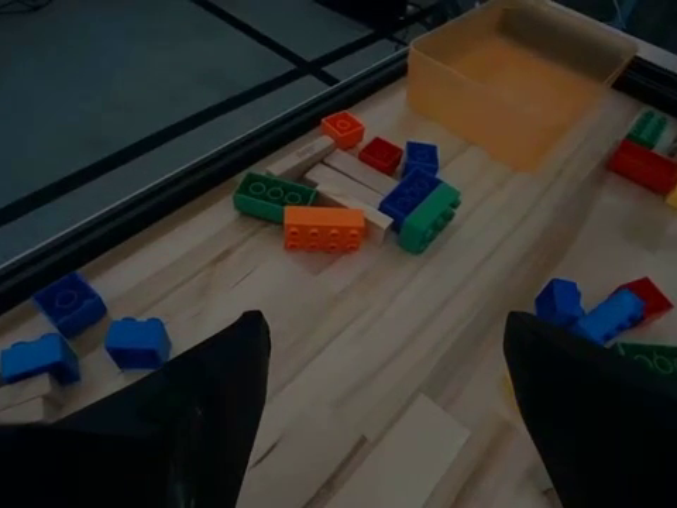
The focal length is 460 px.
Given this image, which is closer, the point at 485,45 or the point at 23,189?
the point at 485,45

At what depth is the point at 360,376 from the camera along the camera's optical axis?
0.32m

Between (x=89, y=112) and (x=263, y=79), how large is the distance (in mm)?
706

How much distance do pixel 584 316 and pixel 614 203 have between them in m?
0.19

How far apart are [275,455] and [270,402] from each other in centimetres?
3.4

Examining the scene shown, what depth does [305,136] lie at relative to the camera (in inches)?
18.63

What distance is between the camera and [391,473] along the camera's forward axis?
28.3cm

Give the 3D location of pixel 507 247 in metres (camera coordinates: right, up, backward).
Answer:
(0.153, 0.006, -0.409)

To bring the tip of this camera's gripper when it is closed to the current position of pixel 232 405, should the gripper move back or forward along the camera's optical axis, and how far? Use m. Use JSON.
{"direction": "back", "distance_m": 0.029}

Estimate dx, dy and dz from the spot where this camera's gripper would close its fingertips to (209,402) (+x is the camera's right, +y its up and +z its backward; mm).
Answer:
(-33, -3, 39)

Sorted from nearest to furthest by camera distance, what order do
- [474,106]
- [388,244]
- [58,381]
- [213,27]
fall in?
1. [58,381]
2. [388,244]
3. [474,106]
4. [213,27]

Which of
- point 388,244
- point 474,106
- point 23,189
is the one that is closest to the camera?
point 388,244

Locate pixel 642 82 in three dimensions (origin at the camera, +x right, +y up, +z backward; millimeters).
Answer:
(405, 228, -592)

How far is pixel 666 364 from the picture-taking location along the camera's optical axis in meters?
0.33

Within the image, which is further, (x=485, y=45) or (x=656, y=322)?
(x=485, y=45)

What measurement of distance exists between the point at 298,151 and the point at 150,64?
6.302ft

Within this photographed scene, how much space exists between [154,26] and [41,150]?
937 mm

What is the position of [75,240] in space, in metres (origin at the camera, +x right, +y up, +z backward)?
(-0.201, 0.010, -0.354)

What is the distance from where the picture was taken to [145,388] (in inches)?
2.69

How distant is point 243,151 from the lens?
42.9cm

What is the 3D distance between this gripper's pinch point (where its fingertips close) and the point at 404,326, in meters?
0.25

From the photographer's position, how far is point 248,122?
5.998ft

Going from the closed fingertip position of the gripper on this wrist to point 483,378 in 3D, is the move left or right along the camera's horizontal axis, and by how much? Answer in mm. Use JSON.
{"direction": "right", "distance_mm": 92}

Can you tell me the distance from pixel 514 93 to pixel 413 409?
1.437 feet

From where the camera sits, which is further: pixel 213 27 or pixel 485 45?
pixel 213 27

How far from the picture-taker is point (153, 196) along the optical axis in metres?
0.39

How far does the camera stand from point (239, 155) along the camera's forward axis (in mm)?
424
